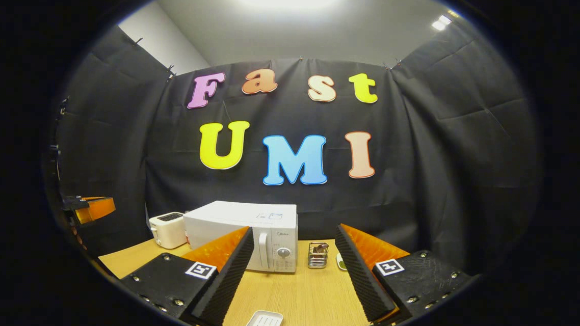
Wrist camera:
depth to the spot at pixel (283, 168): 88.6 cm.
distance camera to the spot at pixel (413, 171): 78.0 cm.
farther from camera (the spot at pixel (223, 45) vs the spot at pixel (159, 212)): The spot at pixel (223, 45).
